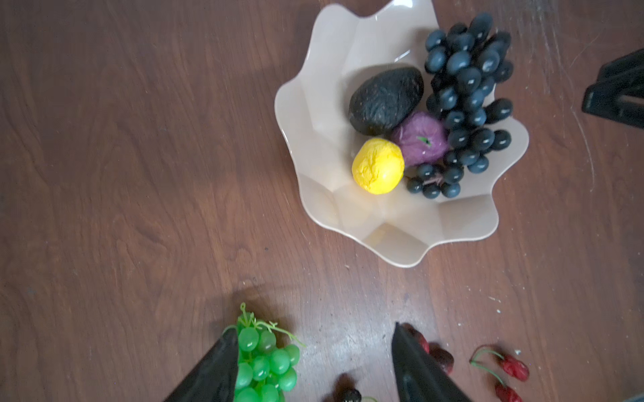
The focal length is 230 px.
Sliding the avocado over to the fruit bowl near <396, 222> would move it in the image in this vertical direction: down.
the on-screen vertical direction for getting the avocado to the lemon is down
